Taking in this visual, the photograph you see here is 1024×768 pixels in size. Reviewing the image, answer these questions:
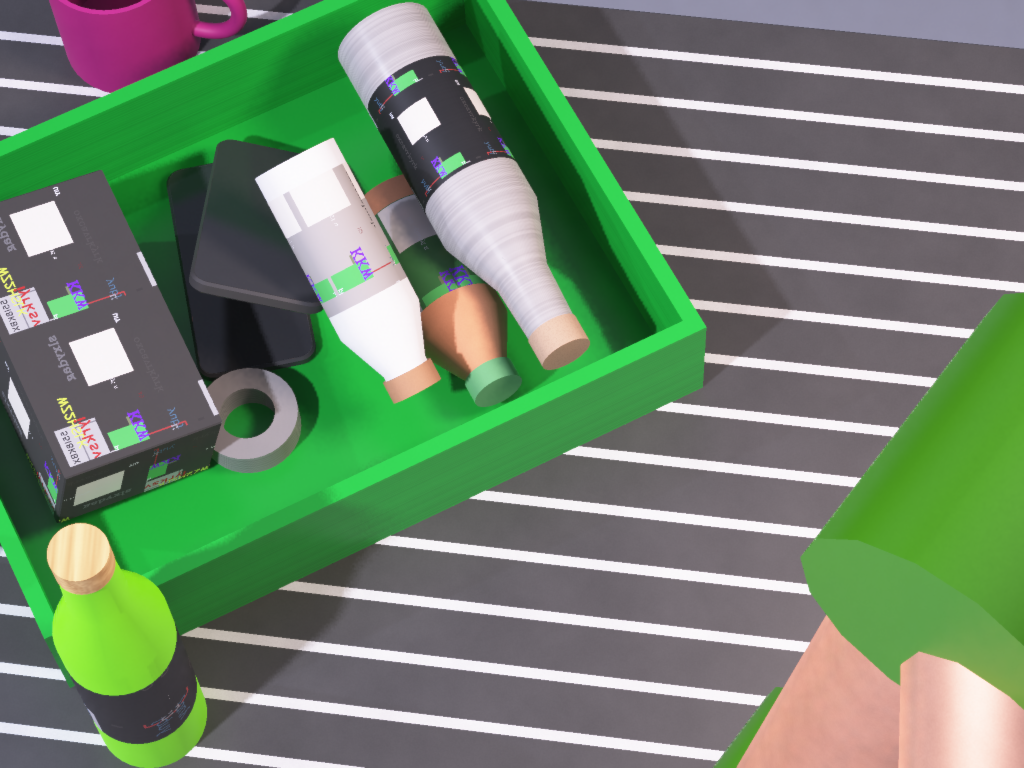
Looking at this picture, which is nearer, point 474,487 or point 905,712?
point 905,712

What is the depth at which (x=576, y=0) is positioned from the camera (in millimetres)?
2761

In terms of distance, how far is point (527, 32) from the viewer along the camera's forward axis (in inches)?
66.63

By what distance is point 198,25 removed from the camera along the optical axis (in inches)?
65.84

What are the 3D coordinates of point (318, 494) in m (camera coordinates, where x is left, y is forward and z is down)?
(0.105, 1.473, 0.060)

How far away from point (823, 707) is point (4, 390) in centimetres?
63.0

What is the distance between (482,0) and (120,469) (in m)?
0.36

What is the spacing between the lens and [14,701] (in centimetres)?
150.6

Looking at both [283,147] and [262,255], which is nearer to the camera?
[262,255]

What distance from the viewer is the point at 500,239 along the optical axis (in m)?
1.52

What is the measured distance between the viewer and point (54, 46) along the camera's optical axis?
66.95 inches

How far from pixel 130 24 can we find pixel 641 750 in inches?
20.80

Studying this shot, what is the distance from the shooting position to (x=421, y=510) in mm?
1534

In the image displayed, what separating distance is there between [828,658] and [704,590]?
1.559ft

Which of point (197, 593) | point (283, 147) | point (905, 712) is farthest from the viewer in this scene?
point (283, 147)

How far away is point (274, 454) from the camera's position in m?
1.55

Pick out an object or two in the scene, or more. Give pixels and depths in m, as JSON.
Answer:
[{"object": "box", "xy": [93, 353], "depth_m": 1.501}]

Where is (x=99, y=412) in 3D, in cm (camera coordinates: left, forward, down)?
(22.6, 148.7, 1.6)
